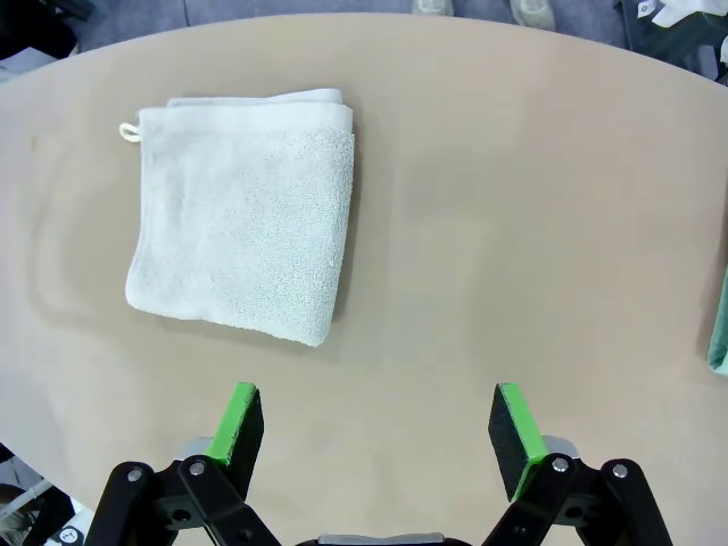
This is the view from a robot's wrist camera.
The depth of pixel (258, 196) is 0.298m.
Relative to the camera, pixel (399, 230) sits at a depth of 0.288m.
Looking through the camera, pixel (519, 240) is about 0.270m away.
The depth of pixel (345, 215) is 0.288m.
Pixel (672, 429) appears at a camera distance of 0.258m.
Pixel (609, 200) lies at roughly 0.251m from the camera.
